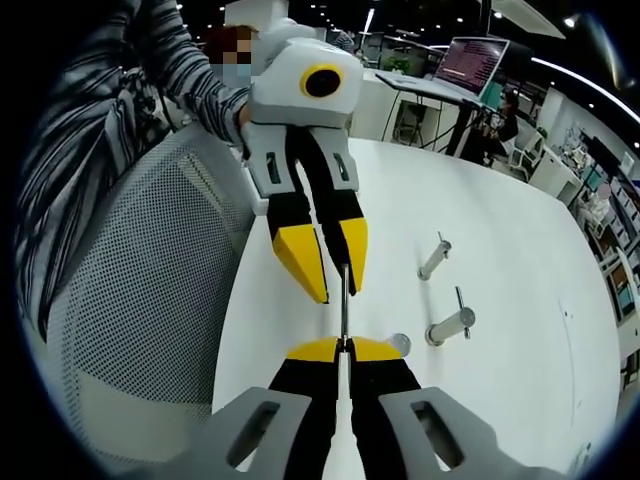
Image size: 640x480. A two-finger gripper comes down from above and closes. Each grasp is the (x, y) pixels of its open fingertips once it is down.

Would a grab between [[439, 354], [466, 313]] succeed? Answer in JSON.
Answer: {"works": true}

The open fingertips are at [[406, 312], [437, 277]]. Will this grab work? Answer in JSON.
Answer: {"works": false, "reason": "misses"}

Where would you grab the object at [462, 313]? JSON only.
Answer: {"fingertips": [[432, 285], [461, 360]]}

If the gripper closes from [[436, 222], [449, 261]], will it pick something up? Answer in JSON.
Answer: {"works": false, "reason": "slips"}

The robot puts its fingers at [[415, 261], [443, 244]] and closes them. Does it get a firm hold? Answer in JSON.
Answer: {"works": true}

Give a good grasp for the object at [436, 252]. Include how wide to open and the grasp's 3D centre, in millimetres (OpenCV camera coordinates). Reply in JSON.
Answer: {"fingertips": [[418, 250], [448, 271]], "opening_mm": 43, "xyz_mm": [117, 20, 225]}

